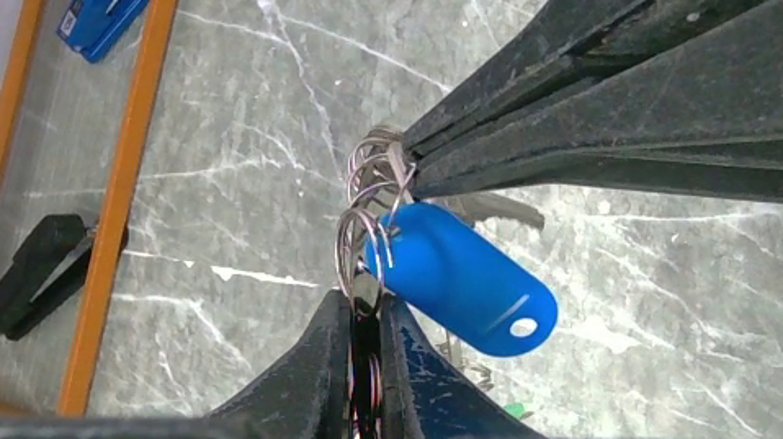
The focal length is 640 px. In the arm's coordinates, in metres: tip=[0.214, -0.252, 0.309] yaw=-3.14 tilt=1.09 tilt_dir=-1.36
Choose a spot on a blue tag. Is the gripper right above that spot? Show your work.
Blue tag: pixel (447, 271)
Where the gripper would land: (550, 331)
Gap right in the image ~ 0.019 m (measured parallel to the ground, though from here the point appears left of the landing spot)
Gap up in the image ~ 0.006 m
Image right, in the arm's axes = (cos(yaw), sin(yaw)) = (cos(-3.14), sin(-3.14)) = (-1.000, -0.002)
Image up, in the arm's axes = (-sin(yaw), cos(yaw)) = (0.002, -1.000)
Move = gap right * image right + gap up * image up = 0.019 * (-1.000, -0.002) + 0.006 * (0.002, -1.000) = (-0.019, -0.006) m
New position = tip + move = (0.214, -0.252) + (-0.019, -0.006) = (0.195, -0.258) m
Length of the move = sqrt((-0.019)**2 + (-0.006)**2) = 0.01992 m
Lined up (within 0.02 m)? 0.01992 < 0.02, so yes
